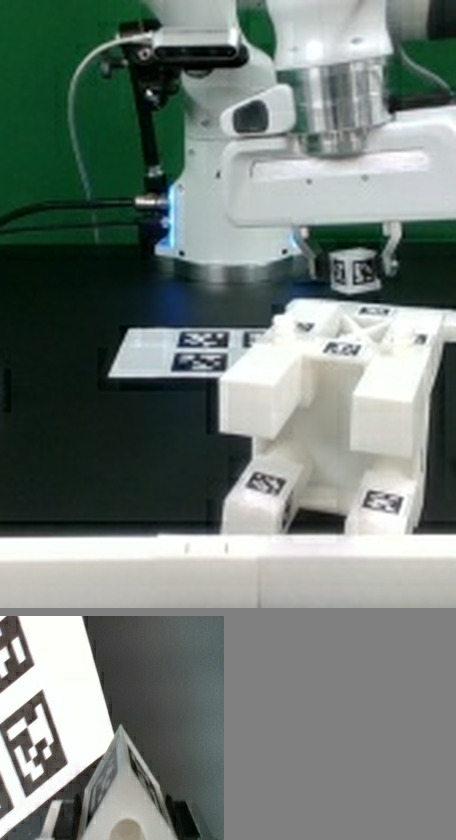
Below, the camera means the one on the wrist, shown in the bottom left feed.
### Find how much deeper the surface at 195,725 is than the surface at 71,657 in this image.
Around 24 millimeters deeper.

### I want to know how far the surface at 214,672 is from the marker board @ 40,706.
About 179 millimeters, straight-line.

### Guess how far the surface at 211,641 is from the lens.
Approximately 162 millimeters.

